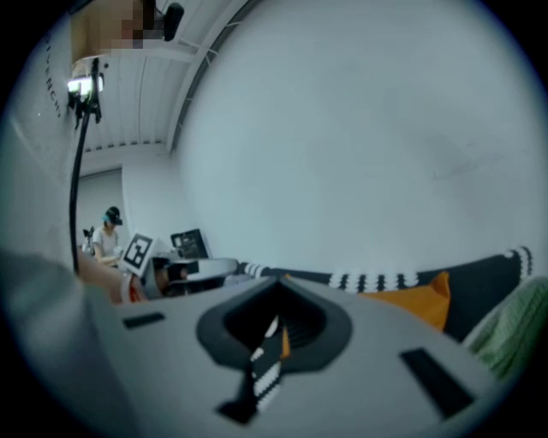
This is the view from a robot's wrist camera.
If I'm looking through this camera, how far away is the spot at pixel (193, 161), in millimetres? 1361 mm
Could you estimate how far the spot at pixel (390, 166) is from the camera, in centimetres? 29.9 cm
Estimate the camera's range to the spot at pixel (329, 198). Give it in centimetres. 45.3 cm
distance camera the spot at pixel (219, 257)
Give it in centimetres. 133.5 cm
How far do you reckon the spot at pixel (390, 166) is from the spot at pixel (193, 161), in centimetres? 180.1 cm
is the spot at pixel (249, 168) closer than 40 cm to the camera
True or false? false
